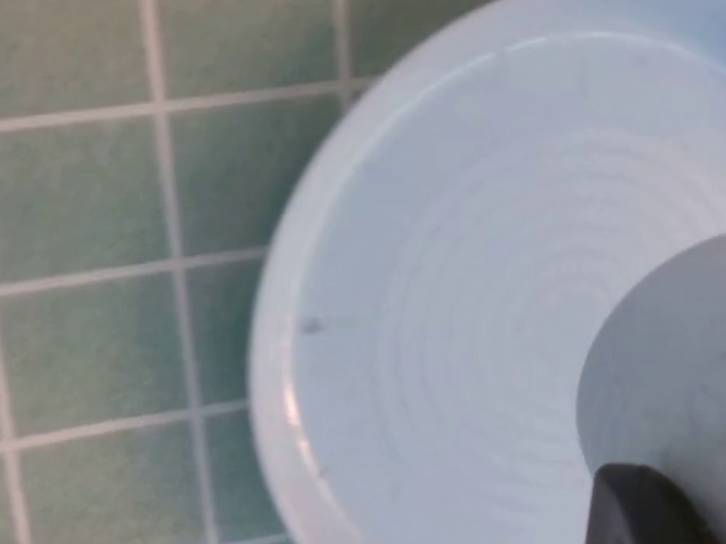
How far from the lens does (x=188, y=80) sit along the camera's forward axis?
0.25m

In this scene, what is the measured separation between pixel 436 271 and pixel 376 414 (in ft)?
0.14

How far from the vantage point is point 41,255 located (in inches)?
9.73

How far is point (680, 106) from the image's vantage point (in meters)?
0.27

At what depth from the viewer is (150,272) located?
0.25m

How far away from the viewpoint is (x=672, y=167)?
27.6cm

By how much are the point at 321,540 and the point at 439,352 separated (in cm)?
6.2

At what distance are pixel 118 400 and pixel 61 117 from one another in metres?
0.08

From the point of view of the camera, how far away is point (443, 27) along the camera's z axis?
0.26m

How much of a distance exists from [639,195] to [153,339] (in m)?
0.14

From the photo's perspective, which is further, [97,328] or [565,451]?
[565,451]

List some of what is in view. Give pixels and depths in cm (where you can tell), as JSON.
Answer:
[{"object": "plate", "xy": [467, 305], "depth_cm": 27.0}, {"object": "cup", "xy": [723, 367]}]

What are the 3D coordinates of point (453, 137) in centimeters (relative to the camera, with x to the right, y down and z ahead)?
(2.5, -3.7, 26.2)

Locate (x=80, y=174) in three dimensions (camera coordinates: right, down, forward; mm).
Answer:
(-75, -26, 248)

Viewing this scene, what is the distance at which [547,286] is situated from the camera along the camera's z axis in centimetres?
27.4

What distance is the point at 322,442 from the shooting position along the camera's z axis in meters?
0.26

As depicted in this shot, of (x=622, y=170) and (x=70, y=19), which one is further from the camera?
(x=622, y=170)
